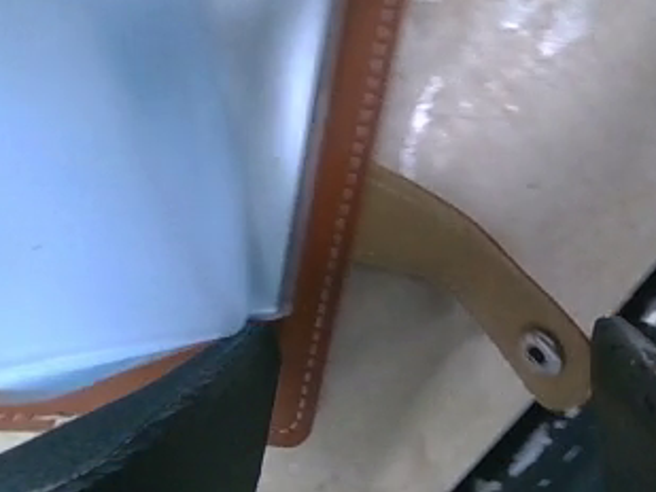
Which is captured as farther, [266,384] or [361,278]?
[361,278]

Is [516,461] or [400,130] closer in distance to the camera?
[400,130]

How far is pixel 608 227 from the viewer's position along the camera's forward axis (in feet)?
0.57

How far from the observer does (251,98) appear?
0.14 m

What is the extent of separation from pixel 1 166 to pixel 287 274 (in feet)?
0.16

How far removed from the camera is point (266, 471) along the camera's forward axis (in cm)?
17.7

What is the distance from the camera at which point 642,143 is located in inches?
6.63

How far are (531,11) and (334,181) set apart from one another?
52 millimetres

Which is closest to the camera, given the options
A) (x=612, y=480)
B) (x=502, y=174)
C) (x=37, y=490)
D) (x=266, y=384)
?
(x=37, y=490)

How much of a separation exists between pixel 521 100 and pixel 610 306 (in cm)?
5.2

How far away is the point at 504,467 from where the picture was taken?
0.607 ft

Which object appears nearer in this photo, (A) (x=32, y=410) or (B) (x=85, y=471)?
(B) (x=85, y=471)

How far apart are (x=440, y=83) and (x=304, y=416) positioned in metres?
0.07

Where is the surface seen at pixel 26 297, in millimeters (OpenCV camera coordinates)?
(-46, 8, 138)

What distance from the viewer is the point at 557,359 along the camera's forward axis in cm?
16.5

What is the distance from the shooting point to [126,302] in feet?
0.46

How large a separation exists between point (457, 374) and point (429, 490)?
2.8cm

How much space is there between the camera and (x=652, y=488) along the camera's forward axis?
98 mm

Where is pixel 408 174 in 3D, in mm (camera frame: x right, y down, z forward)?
(16, -14, 163)

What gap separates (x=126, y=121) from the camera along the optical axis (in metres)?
0.13

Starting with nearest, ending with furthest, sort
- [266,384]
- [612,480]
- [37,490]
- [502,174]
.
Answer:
[37,490] < [612,480] < [266,384] < [502,174]

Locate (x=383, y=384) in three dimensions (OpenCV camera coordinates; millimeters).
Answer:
(12, 29, 176)
